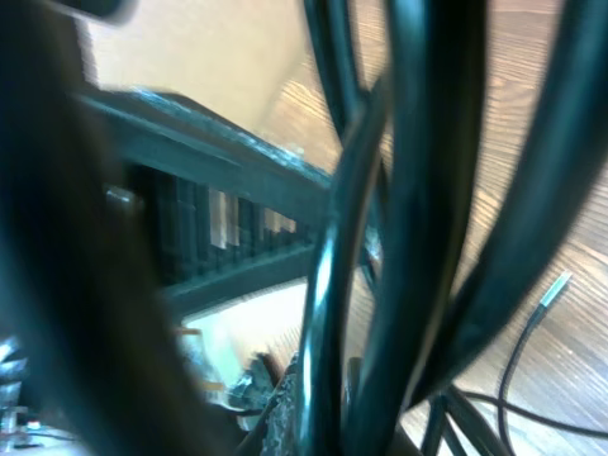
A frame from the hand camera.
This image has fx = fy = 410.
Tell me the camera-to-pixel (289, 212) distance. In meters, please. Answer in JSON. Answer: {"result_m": 0.106}
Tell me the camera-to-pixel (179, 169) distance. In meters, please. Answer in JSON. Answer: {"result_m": 0.102}
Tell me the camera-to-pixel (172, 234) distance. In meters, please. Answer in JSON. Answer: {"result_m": 0.112}
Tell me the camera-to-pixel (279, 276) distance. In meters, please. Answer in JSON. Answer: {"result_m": 0.112}
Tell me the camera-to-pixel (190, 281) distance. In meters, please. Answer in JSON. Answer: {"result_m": 0.111}
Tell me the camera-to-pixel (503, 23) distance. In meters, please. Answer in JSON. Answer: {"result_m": 0.497}
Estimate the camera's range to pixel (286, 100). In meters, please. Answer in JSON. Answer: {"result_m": 0.838}
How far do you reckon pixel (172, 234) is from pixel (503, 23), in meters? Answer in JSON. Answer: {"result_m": 0.547}
